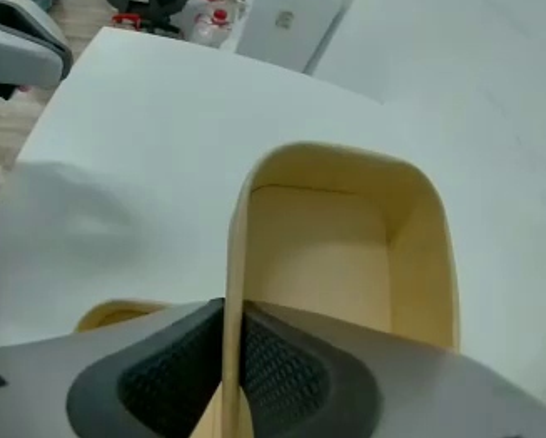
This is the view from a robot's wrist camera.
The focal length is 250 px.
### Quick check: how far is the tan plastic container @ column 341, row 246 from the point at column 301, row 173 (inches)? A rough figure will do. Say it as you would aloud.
two inches

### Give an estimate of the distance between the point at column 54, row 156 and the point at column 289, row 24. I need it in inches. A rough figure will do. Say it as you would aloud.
thirty-three inches

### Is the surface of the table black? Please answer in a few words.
No, it is white.

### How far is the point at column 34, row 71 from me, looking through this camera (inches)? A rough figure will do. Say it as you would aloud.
four inches

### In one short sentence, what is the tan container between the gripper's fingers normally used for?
It is normally used for holding food or other small items.

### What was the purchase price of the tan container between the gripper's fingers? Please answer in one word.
Unknown

